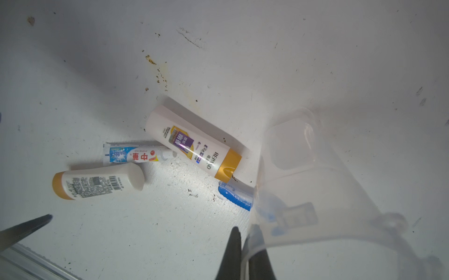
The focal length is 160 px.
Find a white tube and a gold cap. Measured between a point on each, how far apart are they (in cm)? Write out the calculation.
White tube: pixel (170, 129), depth ≈ 18.9 cm
Gold cap: pixel (231, 160), depth ≈ 19.5 cm
Offset across the image ≈ 8.2 cm
Depth offset = 19.5 - 18.9 = 0.6 cm
Total distance = √(offset across the image² + depth offset²) = √(8.2² + 0.6²) = 8.2 cm
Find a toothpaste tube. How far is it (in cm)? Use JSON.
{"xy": [119, 153], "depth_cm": 21.6}
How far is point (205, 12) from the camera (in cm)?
18.3
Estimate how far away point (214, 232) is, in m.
0.235
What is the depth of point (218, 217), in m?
0.230
